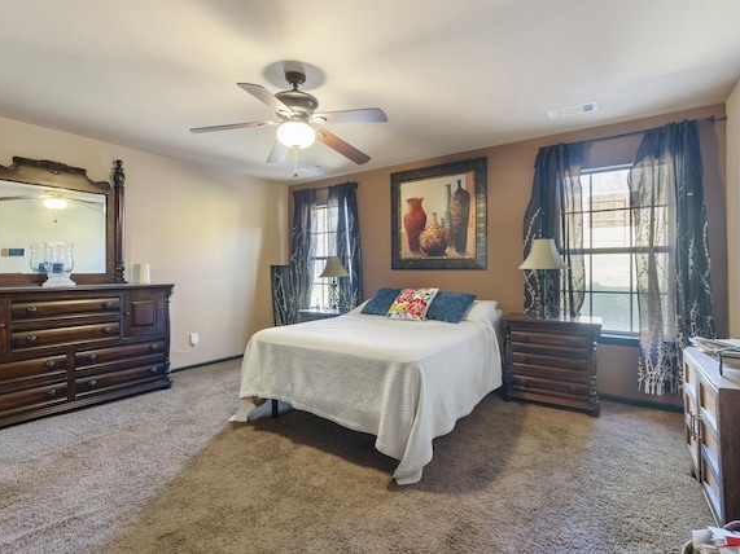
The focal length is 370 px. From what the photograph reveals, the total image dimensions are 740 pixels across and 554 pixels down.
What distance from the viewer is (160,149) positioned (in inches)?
153

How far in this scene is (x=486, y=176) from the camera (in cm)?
387

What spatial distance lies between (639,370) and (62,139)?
5474 mm

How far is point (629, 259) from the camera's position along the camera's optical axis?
127 inches

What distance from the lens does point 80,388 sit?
3124 millimetres

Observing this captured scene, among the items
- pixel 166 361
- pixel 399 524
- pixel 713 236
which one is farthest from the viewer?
pixel 166 361

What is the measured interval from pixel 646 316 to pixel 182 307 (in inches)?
182

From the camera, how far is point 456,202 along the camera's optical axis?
159 inches

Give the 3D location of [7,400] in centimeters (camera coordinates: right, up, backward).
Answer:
(-268, -91, -274)

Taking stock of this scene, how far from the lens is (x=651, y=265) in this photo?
3.04m

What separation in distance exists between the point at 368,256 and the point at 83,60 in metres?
3.22

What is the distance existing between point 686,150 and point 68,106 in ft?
15.6

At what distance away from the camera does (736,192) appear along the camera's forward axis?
2.64 metres

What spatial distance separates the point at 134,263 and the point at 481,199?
3.70 meters

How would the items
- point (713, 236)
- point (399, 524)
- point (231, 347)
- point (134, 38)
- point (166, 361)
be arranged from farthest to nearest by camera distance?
point (231, 347), point (166, 361), point (713, 236), point (134, 38), point (399, 524)

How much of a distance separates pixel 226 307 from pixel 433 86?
11.9 ft

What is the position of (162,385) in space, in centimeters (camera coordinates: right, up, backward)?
(-203, -106, -363)

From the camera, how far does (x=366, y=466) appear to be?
2195 millimetres

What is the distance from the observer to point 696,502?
181 cm

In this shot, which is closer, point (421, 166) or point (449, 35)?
point (449, 35)

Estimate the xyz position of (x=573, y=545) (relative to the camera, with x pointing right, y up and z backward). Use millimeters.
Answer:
(847, -1119, -1553)

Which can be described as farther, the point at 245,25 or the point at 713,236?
the point at 713,236

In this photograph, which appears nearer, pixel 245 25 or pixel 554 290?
pixel 245 25
